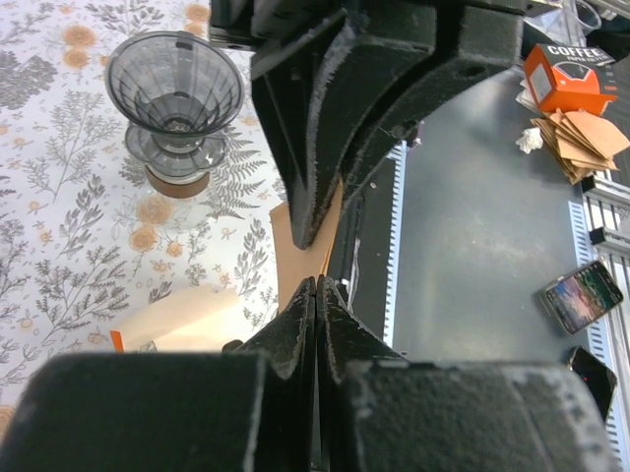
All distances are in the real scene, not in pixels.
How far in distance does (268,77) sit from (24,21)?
0.587 meters

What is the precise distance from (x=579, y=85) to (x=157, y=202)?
0.778 m

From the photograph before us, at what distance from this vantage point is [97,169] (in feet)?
1.555

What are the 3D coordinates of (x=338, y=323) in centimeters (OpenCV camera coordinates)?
(0.4, 2.2, 9.8)

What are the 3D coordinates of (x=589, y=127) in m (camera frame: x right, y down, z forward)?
(0.518, -0.212, 0.737)

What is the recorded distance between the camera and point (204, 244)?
47.9 cm

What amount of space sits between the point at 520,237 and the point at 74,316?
64.4 cm

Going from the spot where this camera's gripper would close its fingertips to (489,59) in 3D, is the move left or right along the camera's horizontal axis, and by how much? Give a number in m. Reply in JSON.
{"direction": "right", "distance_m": 0.045}

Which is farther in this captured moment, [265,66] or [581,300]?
[581,300]

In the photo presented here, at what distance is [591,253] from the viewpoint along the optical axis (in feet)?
2.225

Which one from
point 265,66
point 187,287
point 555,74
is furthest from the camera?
point 555,74

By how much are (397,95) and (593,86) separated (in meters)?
0.827

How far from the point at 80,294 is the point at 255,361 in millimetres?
462

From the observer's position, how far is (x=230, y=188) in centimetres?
52.0

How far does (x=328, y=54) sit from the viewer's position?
0.096 meters

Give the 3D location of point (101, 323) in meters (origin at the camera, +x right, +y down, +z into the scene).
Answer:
(-0.237, 0.093, 0.413)

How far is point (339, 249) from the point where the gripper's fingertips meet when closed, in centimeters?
38.1

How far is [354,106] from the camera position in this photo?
11.4 centimetres

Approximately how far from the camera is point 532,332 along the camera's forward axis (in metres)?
0.574

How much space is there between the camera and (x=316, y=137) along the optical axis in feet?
0.414

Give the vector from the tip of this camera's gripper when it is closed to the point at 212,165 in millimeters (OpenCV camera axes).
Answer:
(-103, -88, 222)

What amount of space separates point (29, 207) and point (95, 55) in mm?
243

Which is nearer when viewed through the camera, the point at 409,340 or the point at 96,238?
the point at 96,238

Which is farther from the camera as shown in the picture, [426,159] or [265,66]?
[426,159]

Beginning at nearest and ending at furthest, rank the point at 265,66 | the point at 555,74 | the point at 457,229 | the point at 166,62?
the point at 265,66
the point at 166,62
the point at 457,229
the point at 555,74

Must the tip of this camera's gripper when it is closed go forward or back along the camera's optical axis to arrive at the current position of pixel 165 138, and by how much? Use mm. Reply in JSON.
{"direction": "forward", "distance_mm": 179}

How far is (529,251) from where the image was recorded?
0.633 metres
